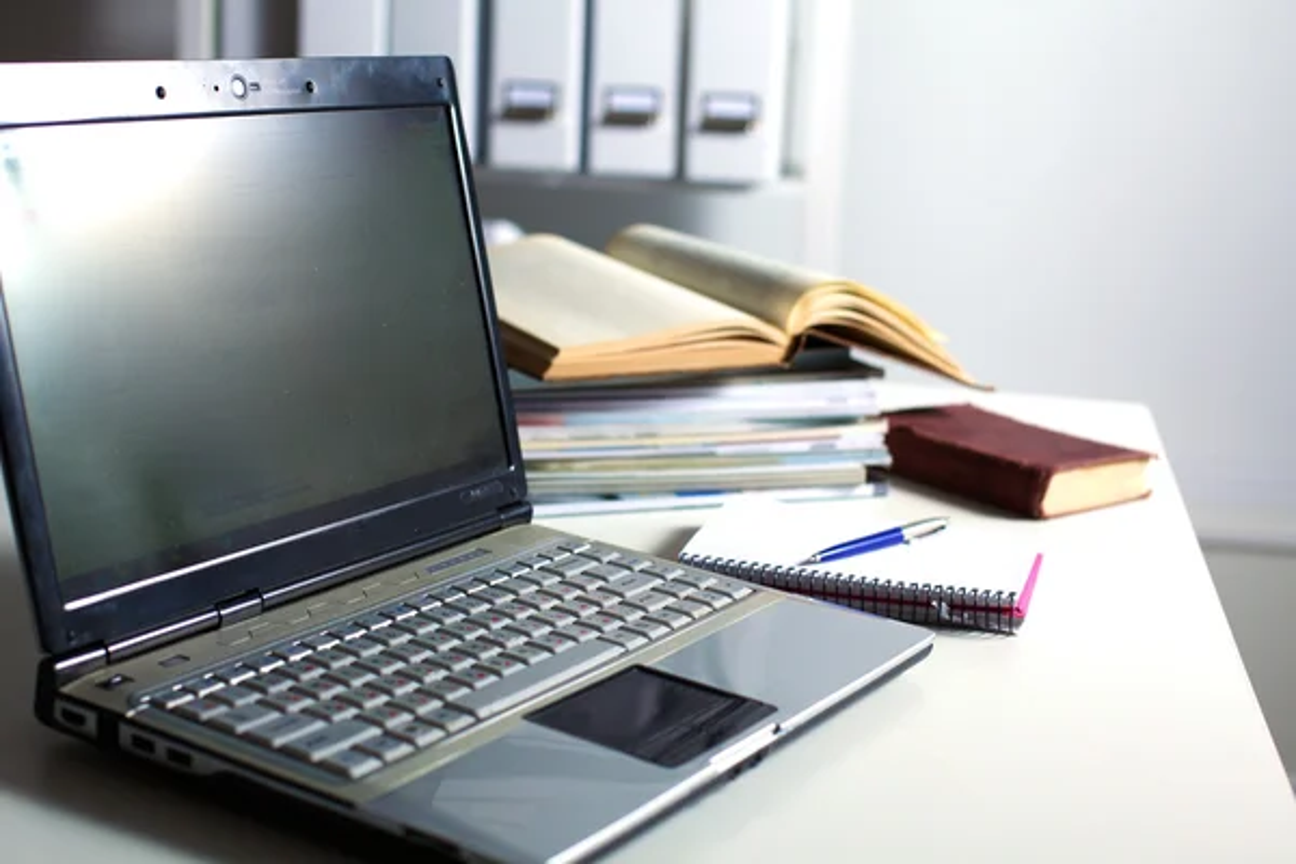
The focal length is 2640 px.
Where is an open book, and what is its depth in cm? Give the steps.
Position in the image: (685, 307)
Edge pixels: (495, 294), (940, 338)
Apparent span = √((940 − 495)² + (338 − 294)²) = 447 px
True span ≈ 25.6 cm
Distance from the camera = focal length × true span / apparent span = 2640 × 25.6 / 447 = 151.2 cm
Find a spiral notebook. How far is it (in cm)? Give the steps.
Position in the image: (884, 575)
Edge pixels: (694, 536), (1031, 592)
Apparent span = √((1031 − 694)² + (592 − 536)²) = 342 px
True span ≈ 16.9 cm
Distance from the camera = focal length × true span / apparent span = 2640 × 16.9 / 342 = 130.5 cm
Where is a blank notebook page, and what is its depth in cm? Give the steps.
Position in the image: (893, 562)
Edge pixels: (703, 528), (1031, 567)
Apparent span = √((1031 − 703)² + (567 − 528)²) = 330 px
True span ≈ 16.8 cm
Distance from the camera = focal length × true span / apparent span = 2640 × 16.8 / 330 = 134.4 cm
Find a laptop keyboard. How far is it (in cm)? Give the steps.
Position in the image: (448, 657)
Edge pixels: (154, 705), (750, 588)
Apparent span = √((750 − 154)² + (705 − 588)²) = 607 px
True span ≈ 25.6 cm
Distance from the camera = focal length × true span / apparent span = 2640 × 25.6 / 607 = 111.3 cm
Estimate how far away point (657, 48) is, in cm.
195.5
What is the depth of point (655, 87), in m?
1.962
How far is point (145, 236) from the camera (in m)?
1.142
